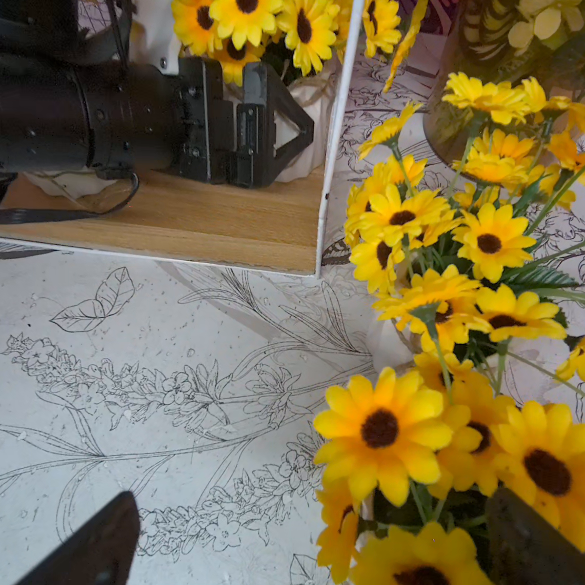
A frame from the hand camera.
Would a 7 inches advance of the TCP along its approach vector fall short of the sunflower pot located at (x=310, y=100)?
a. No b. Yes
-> b. Yes
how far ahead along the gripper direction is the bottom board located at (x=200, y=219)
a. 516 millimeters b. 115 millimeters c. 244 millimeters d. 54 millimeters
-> c. 244 millimeters
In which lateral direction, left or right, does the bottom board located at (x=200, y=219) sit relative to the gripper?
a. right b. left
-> b. left
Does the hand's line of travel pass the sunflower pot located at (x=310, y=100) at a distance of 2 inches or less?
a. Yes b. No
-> b. No
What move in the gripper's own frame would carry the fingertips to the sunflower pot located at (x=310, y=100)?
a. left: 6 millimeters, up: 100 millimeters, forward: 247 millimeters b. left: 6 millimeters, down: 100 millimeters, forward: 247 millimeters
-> a. left: 6 millimeters, up: 100 millimeters, forward: 247 millimeters
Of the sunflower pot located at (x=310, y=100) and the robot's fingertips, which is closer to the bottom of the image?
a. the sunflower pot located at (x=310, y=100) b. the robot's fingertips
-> b. the robot's fingertips
